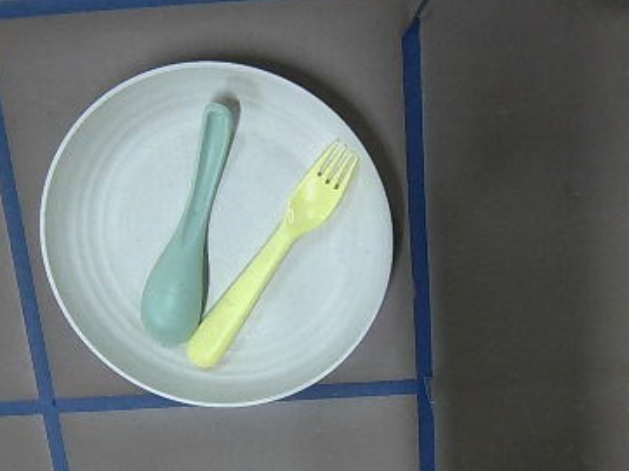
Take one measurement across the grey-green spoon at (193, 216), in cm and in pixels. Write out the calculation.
Real size ~ 14.4 cm
Edge pixels: (162, 343), (222, 105)
Size in the image = sqrt((222 - 162)**2 + (343 - 105)**2) = 245 px
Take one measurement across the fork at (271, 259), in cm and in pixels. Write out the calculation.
Real size ~ 15.8 cm
Edge pixels: (197, 366), (350, 148)
Size in the image = sqrt((350 - 197)**2 + (366 - 148)**2) = 266 px
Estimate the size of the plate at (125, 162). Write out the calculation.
Real size ~ 20.0 cm
Edge pixels: (42, 233), (391, 233)
Size in the image = 391 - 42 = 349 px
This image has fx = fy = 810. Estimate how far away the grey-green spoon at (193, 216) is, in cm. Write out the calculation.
Distance from the camera = focal length * real size / size in the image = 810 * 14.4 / 245 = 47.6 cm
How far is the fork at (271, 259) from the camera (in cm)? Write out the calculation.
Distance from the camera = focal length * real size / size in the image = 810 * 15.8 / 266 = 48.1 cm
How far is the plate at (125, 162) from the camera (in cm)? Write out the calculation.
Distance from the camera = focal length * real size / size in the image = 810 * 20.0 / 349 = 46.4 cm
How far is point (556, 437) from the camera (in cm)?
51.2
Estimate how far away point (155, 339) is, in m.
0.490
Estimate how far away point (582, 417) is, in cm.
50.8
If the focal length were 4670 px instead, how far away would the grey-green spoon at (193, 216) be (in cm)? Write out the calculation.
Distance from the camera = focal length * real size / size in the image = 4670 * 14.4 / 245 = 274.5 cm
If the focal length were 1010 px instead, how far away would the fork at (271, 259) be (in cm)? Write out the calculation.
Distance from the camera = focal length * real size / size in the image = 1010 * 15.8 / 266 = 60.0 cm
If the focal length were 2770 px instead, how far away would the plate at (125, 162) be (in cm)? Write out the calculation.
Distance from the camera = focal length * real size / size in the image = 2770 * 20.0 / 349 = 158.7 cm
